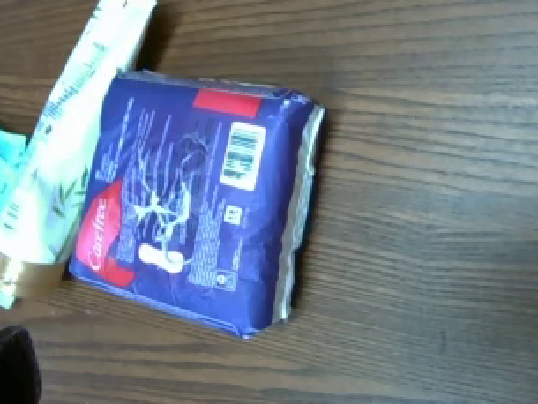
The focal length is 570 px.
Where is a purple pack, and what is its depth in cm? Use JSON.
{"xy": [203, 161], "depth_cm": 29.8}
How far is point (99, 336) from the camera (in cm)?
39.3
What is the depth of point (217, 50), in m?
0.370
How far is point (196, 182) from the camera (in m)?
0.299
